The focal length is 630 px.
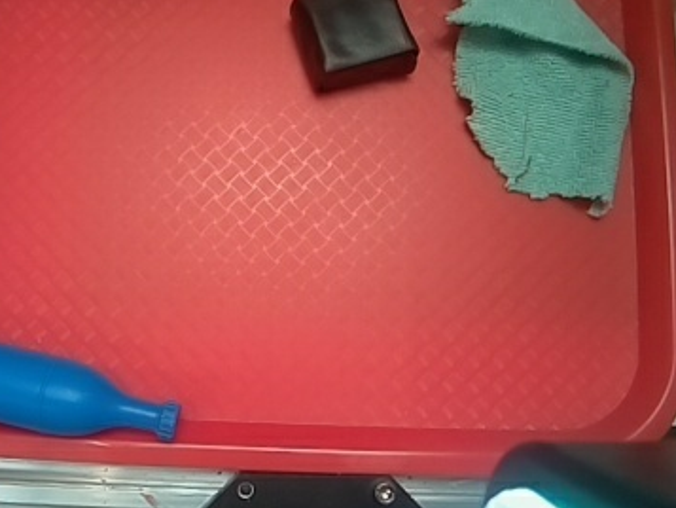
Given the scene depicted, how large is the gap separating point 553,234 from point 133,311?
205 millimetres

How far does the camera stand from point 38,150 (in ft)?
0.934

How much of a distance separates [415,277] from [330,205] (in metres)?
0.053

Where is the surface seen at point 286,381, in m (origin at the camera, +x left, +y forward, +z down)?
(0.023, 0.290, 0.059)

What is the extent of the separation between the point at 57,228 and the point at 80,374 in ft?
0.239

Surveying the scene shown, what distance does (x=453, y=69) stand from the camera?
0.320 meters

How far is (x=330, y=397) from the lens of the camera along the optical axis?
29.2cm

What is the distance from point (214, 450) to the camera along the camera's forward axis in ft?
0.871

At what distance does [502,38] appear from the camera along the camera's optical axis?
319mm

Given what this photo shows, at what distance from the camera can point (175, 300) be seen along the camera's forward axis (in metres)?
0.286

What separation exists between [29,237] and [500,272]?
0.742 ft

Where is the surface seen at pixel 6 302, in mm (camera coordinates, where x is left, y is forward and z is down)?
(154, 273, 22)

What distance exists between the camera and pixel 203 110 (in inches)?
11.81

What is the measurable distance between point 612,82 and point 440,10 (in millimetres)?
90

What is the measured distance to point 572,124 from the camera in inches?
12.61

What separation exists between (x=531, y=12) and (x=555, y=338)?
0.156m

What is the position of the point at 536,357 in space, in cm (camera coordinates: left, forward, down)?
(-9.4, 31.2, 4.9)

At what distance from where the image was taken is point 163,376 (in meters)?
0.280
